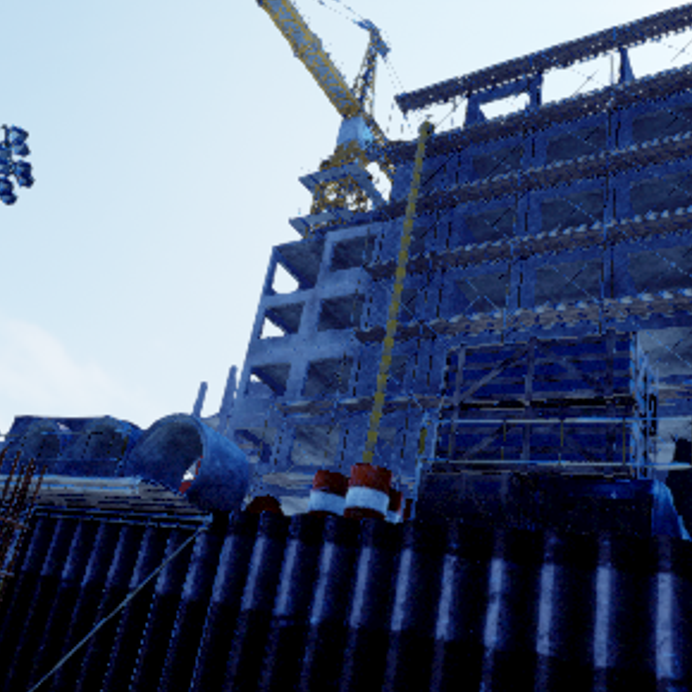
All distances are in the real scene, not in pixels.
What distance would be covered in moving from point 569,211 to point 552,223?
4.17 ft

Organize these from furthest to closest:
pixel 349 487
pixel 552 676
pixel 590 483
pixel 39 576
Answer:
pixel 39 576, pixel 349 487, pixel 590 483, pixel 552 676

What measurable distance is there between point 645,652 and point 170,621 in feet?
18.5

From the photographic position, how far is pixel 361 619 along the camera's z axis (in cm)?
855

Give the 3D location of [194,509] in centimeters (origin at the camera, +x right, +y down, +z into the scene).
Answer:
(-202, 214, 967)

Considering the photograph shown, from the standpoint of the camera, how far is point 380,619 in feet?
28.2

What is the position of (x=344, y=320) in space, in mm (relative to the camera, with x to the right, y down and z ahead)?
(-472, -1465, 47856)

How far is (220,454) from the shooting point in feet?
38.8

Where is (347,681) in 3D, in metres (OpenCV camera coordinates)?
(-0.05, 3.63, 8.26)

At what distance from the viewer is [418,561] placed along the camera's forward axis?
8635mm

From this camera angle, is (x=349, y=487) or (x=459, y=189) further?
(x=459, y=189)

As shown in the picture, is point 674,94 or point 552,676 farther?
point 674,94

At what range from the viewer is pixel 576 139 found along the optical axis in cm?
4316

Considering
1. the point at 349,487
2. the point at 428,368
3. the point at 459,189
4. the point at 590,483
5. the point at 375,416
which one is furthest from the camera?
the point at 459,189

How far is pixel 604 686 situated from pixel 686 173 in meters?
34.9

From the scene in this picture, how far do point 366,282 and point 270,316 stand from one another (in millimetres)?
7351

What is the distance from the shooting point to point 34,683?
10.3 m

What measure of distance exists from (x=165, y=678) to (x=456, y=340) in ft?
102

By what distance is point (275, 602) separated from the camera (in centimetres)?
923

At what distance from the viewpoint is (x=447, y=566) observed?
27.5 feet

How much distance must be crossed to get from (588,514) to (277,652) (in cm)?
386

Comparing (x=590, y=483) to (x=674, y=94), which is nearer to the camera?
(x=590, y=483)

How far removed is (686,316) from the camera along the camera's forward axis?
34.5 m
